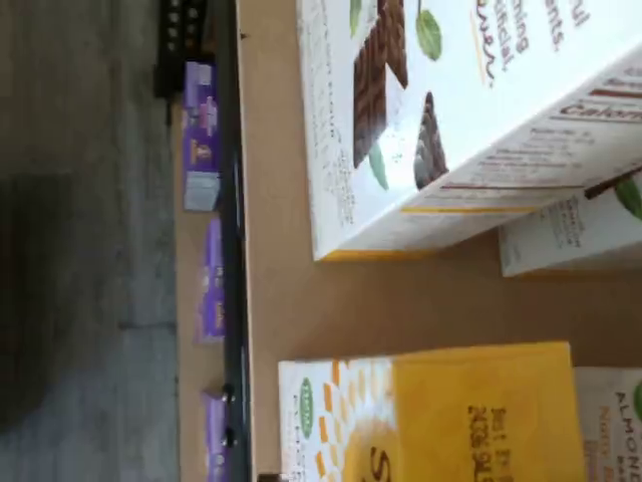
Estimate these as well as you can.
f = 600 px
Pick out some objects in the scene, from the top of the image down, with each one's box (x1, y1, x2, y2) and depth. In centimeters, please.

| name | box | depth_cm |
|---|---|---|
| white almond box | [297, 0, 642, 260] | 15.1 |
| purple box | [183, 62, 220, 211] | 72.5 |
| white almond box | [500, 173, 642, 277] | 22.7 |
| purple box | [197, 217, 225, 342] | 70.3 |
| yellow and white box | [279, 342, 585, 482] | 13.0 |
| yellow and white box | [576, 368, 642, 482] | 26.1 |
| purple box | [202, 394, 229, 482] | 67.8 |

